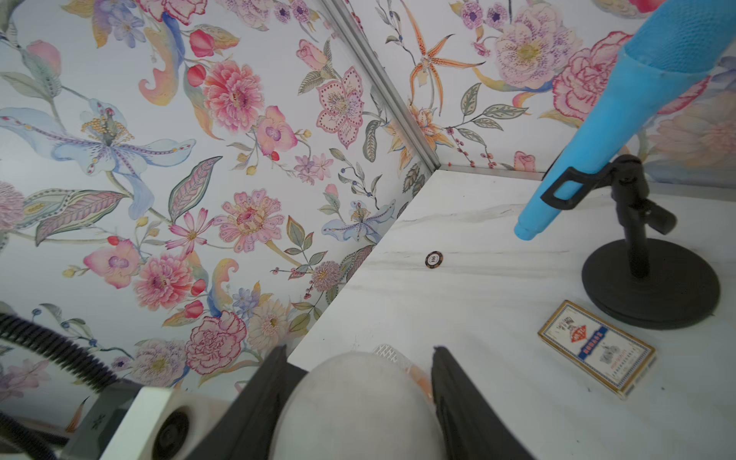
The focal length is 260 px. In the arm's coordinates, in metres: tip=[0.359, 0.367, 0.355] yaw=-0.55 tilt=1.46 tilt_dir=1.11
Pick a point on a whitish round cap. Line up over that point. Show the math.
Whitish round cap: pixel (358, 398)
Going straight down, the gripper lands at: (361, 367)
Gap right in the image: about 0.005 m
Gap up in the image: about -0.014 m
Image right, in the arm's axes = (cos(yaw), sin(yaw)) = (cos(-0.55), sin(-0.55)) = (0.853, -0.523)
Image up, in the arm's axes = (-sin(yaw), cos(yaw)) = (0.523, 0.853)
Move = gap right * image right + gap up * image up = 0.005 * (0.853, -0.523) + (-0.014) * (0.523, 0.853) = (-0.003, -0.015) m
Target = tip + move = (0.359, 0.367) + (-0.003, -0.015) = (0.356, 0.352) m
Distance to move = sqrt((-0.003)^2 + (-0.015)^2) = 0.015 m
Already lined up (within 0.02 m)? 0.015 < 0.02, so yes
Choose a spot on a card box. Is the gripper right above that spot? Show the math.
Card box: pixel (598, 350)
Going straight down, the gripper lands at: (361, 367)
Gap right in the image: about 0.104 m
Gap up in the image: about 0.118 m
Image right, in the arm's axes = (cos(yaw), sin(yaw)) = (cos(-0.55), sin(-0.55)) = (0.853, -0.523)
Image up, in the arm's axes = (-sin(yaw), cos(yaw)) = (0.523, 0.853)
Move = gap right * image right + gap up * image up = 0.104 * (0.853, -0.523) + 0.118 * (0.523, 0.853) = (0.150, 0.046) m
Target = tip + move = (0.359, 0.367) + (0.150, 0.046) = (0.509, 0.413) m
Distance to move = sqrt(0.150^2 + 0.046^2) = 0.157 m
Lined up (within 0.02 m)? 0.157 >= 0.02, so no
